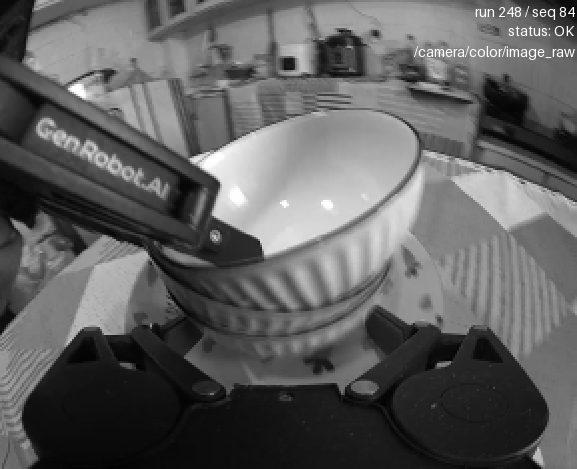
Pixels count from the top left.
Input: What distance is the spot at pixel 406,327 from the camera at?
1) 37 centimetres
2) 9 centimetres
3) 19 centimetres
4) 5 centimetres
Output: 2
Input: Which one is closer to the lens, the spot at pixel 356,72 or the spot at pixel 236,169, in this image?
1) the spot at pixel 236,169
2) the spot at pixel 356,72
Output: 1
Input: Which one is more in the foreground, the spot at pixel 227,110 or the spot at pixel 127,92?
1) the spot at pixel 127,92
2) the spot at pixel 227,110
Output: 1
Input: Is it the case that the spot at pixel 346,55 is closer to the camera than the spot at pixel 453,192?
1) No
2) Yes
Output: 1
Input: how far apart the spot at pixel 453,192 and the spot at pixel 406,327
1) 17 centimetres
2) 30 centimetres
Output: 2
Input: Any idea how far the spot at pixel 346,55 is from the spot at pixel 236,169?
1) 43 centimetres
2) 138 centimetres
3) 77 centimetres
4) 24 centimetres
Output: 2
